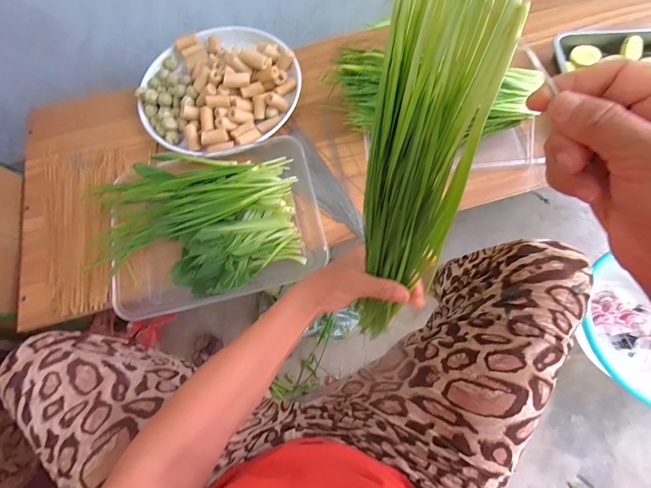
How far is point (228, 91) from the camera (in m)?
0.601
